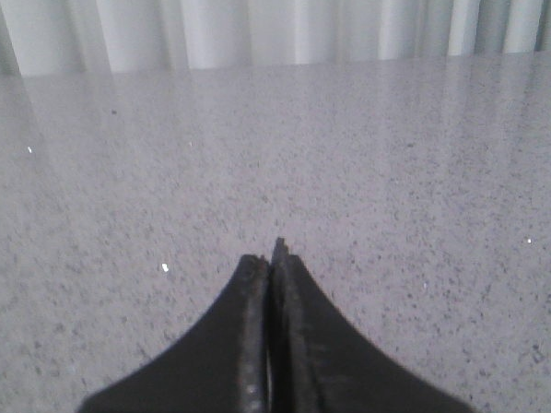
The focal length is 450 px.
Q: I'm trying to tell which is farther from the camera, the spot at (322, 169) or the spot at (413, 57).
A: the spot at (413, 57)
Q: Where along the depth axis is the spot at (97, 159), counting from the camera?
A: I'd say 435 mm.
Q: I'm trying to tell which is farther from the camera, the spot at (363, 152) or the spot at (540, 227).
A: It's the spot at (363, 152).
